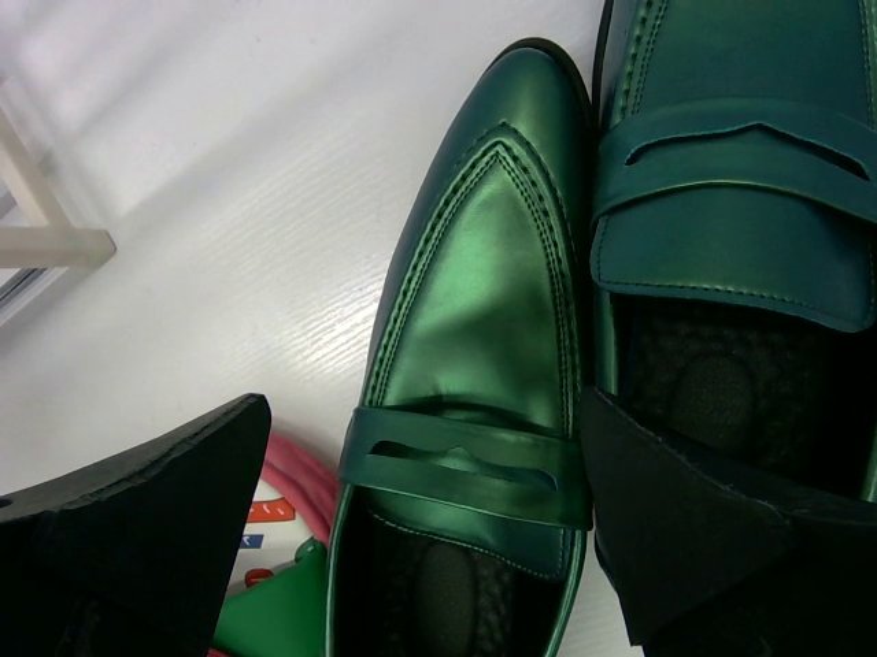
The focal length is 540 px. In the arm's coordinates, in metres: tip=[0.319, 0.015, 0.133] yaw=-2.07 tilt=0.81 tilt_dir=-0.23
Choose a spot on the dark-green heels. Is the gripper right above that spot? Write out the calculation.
Dark-green heels: at (473, 315)
Spot straight below the gripper: (466, 370)
Error right in the picture: about 0.002 m
Error up in the picture: about 0.021 m
Picture right, in the arm's axes = (cos(yaw), sin(yaw)) = (cos(-2.07), sin(-2.07)) = (-0.479, -0.878)
Picture up, in the arm's axes = (-sin(yaw), cos(yaw)) = (0.878, -0.479)
Move = error right * picture right + error up * picture up = 0.002 * (-0.479, -0.878) + 0.021 * (0.878, -0.479) = (0.017, -0.012) m
Goal = tip + move = (0.319, 0.015) + (0.017, -0.012) = (0.336, 0.003) m
Distance to move = sqrt(0.017^2 + (-0.012)^2) = 0.021 m
Lined up (within 0.02 m)? 0.021 >= 0.02, so no
